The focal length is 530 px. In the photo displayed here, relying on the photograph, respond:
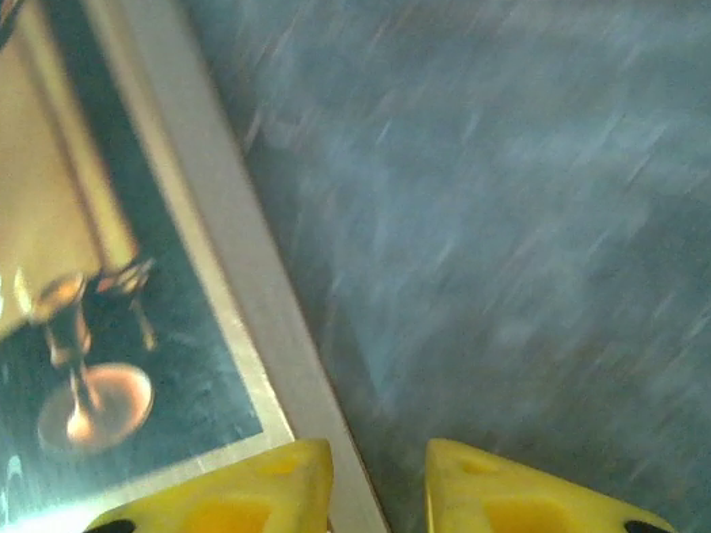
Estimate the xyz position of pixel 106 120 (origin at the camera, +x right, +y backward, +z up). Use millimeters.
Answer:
(-50, -108, 30)

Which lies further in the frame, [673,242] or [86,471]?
[86,471]

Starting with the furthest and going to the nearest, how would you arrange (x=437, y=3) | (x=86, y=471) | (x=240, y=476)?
1. (x=86, y=471)
2. (x=437, y=3)
3. (x=240, y=476)

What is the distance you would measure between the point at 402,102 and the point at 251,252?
41mm

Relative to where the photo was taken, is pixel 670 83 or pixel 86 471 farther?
pixel 86 471

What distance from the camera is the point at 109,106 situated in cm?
10.7

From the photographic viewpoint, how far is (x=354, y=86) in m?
0.102

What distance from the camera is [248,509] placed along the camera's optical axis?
0.067 m

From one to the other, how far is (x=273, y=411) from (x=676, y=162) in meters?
0.080

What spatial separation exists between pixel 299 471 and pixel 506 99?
68 millimetres

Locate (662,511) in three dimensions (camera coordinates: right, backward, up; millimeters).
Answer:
(48, -81, -39)

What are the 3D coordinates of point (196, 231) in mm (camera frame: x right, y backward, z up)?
(-30, -101, 7)

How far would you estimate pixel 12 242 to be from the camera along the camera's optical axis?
0.411 feet

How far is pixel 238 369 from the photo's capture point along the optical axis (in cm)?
10.1

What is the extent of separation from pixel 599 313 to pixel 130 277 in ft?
0.291

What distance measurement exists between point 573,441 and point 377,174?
0.192 feet

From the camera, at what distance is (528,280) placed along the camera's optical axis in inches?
3.50

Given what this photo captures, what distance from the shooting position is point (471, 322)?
0.308 feet

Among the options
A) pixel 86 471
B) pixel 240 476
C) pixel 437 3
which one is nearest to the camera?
pixel 240 476

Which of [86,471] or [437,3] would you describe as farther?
[86,471]

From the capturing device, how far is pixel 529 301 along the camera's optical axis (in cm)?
8.9

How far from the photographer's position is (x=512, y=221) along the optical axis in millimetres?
90

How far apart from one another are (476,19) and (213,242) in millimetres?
62
